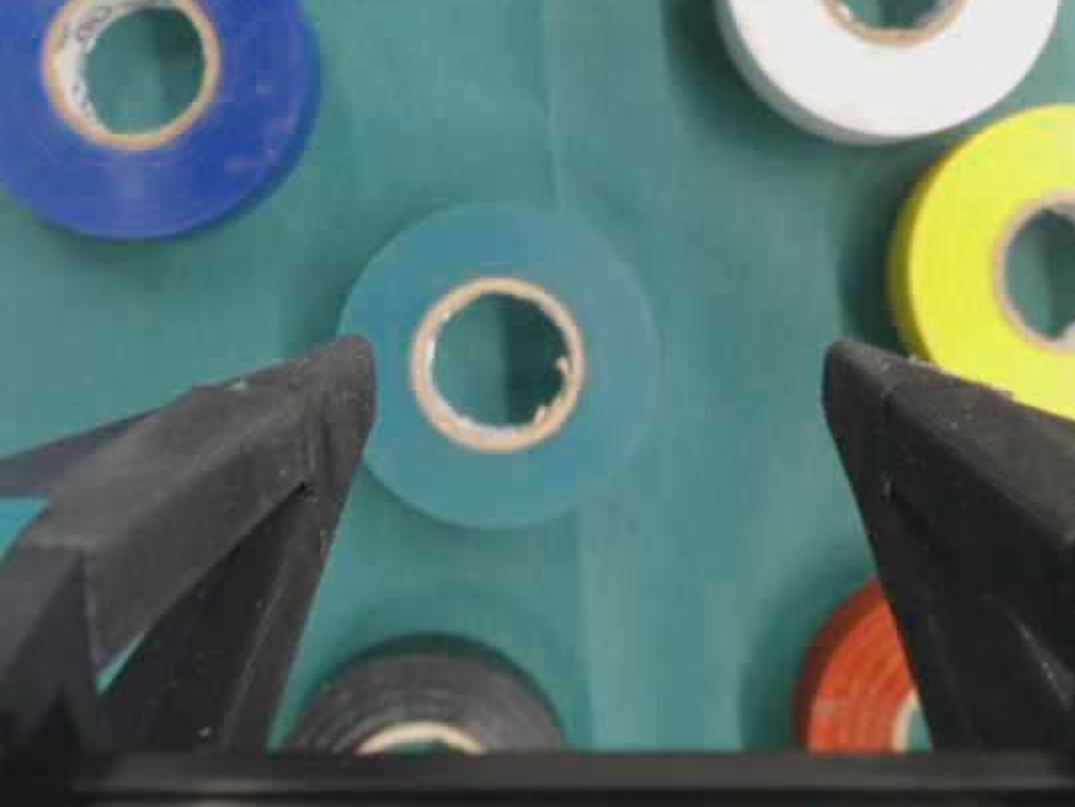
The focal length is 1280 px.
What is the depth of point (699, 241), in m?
0.31
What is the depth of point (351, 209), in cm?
30.1
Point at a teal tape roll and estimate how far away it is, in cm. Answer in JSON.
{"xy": [469, 471], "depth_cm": 28.4}
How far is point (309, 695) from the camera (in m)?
0.30
